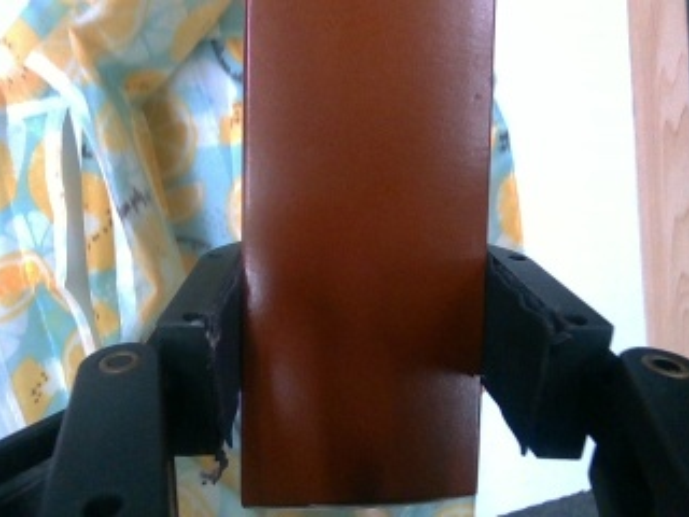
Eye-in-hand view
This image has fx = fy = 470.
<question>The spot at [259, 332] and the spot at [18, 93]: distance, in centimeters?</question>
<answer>approx. 19.9 cm</answer>
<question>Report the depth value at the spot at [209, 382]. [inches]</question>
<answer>approx. 2.7 in</answer>
